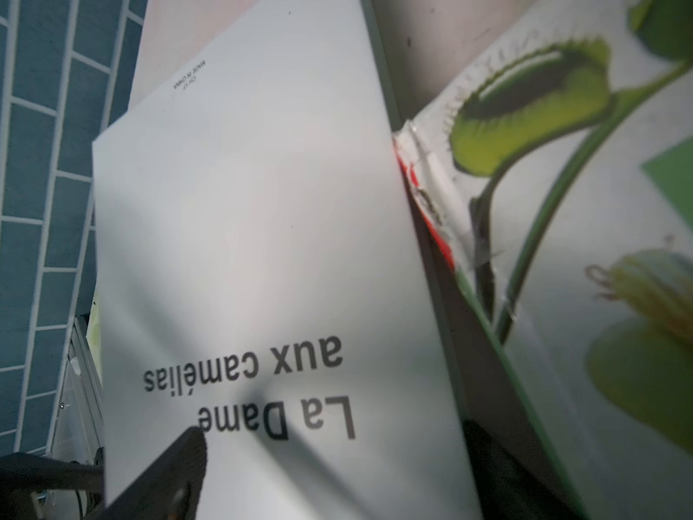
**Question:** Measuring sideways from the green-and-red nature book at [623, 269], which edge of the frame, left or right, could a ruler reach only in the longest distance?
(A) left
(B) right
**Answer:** (A) left

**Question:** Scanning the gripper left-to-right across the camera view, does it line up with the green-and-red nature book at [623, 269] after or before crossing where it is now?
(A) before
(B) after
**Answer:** (B) after

